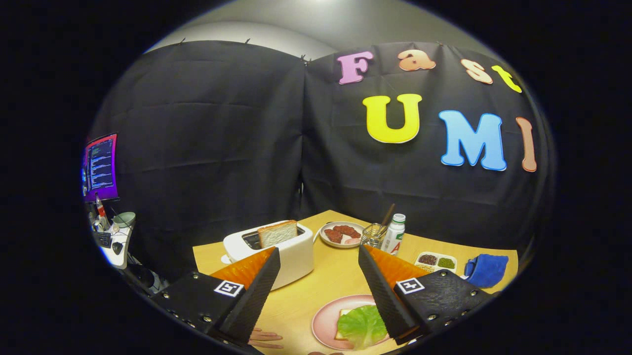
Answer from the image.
Which would the camera see as farther away: pixel (x=381, y=85) or pixel (x=282, y=148)?
Answer:
Pixel (x=282, y=148).
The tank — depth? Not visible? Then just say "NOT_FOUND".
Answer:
NOT_FOUND
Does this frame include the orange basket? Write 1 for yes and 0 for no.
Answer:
0
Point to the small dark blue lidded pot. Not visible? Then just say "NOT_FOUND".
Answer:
NOT_FOUND
Depth of the white toaster from the viewer? Not visible? Then just say "NOT_FOUND".
Answer:
Roughly 32.2 cm.
depth of the small divided tray
Not visible? Then just say "NOT_FOUND".
Answer:
Roughly 37.7 cm.
Say the depth of pixel (x=361, y=162).
Answer:
Roughly 86.2 cm.
